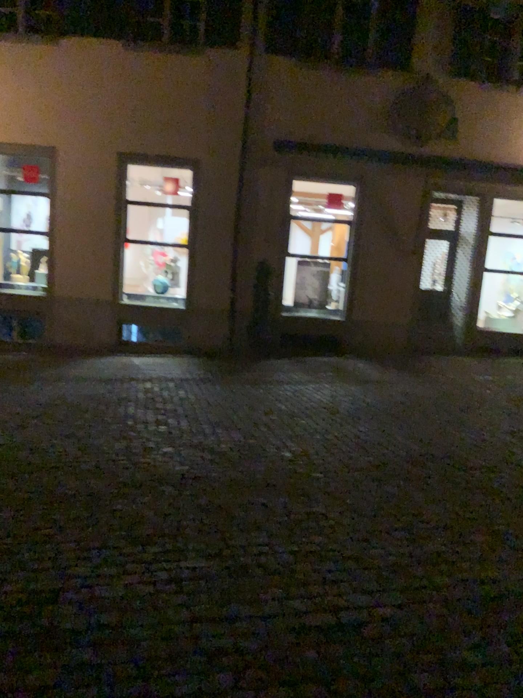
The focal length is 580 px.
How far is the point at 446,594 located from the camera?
2996 mm

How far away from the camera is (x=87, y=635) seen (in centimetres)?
258

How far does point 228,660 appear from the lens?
8.01ft

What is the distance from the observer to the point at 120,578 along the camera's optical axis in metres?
3.08

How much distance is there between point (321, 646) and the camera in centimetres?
256

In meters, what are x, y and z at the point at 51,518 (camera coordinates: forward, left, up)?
(3.86, 1.38, -1.17)

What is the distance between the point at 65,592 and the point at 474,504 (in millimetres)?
2904

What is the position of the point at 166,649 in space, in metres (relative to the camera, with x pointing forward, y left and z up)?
(2.49, 0.40, -1.31)

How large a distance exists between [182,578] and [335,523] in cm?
121

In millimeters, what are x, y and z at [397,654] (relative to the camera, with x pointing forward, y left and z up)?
(2502, -588, -1340)

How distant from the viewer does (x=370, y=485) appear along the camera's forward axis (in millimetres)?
4668

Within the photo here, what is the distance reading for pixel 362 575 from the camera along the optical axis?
125 inches

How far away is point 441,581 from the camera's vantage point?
3139 mm

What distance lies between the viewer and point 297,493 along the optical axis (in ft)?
14.6
